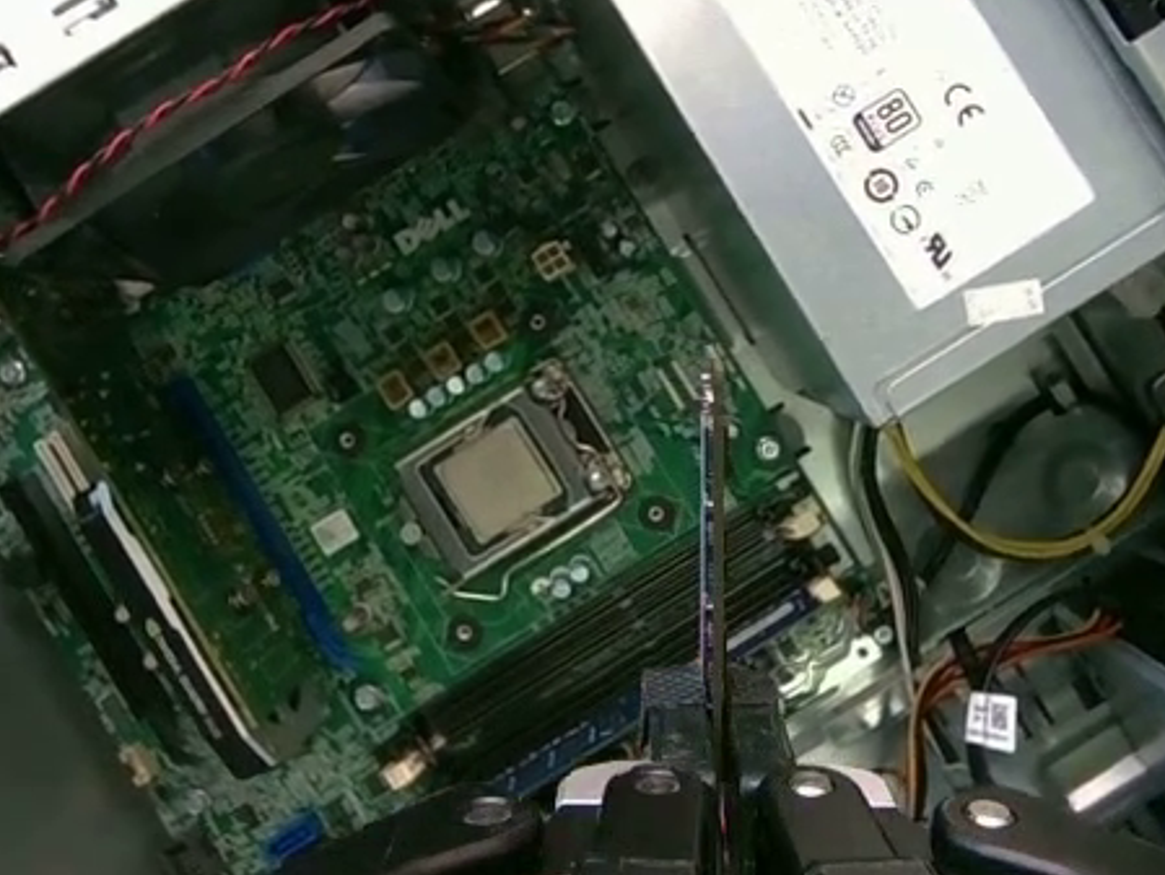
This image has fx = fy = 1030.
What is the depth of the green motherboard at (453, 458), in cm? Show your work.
Real span ≈ 23.2 cm
Endpoints: (41, 604), (696, 372)
Apparent span = √((696 − 41)² + (604 − 372)²) = 695 px
Distance from the camera = focal length × real span / apparent span = 1030 × 23.2 / 695 = 34.4 cm
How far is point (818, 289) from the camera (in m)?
0.204
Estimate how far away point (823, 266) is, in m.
0.204
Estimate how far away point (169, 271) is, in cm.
26.8
